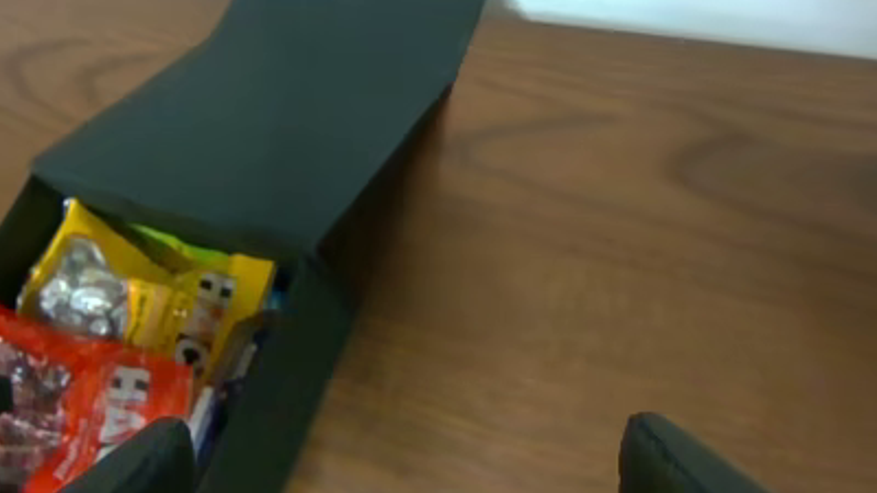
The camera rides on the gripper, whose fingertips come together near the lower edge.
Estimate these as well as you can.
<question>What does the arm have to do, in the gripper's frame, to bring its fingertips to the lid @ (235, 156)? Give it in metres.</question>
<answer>left 0.096 m / down 0.073 m / forward 0.318 m</answer>
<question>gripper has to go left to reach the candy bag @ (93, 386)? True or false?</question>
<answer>true</answer>
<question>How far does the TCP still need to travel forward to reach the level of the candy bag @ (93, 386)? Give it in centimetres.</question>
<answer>~21.0 cm</answer>
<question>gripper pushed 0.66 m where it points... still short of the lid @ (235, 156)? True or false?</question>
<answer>false</answer>
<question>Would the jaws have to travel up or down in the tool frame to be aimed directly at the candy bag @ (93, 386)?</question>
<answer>down</answer>
